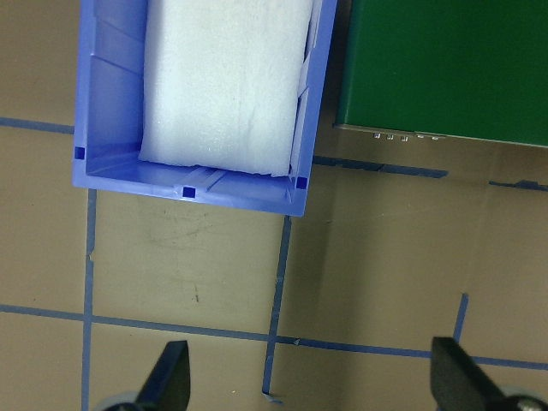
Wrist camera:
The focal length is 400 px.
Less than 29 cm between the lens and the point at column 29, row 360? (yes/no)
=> No
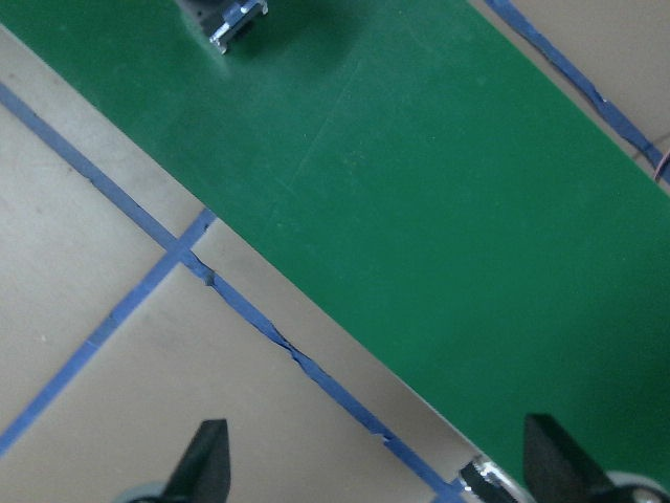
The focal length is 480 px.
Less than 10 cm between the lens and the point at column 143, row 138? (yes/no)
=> No
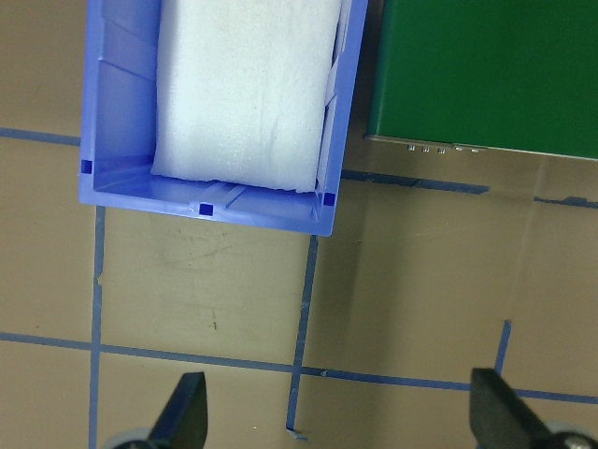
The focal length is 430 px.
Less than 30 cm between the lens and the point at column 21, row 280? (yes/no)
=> No
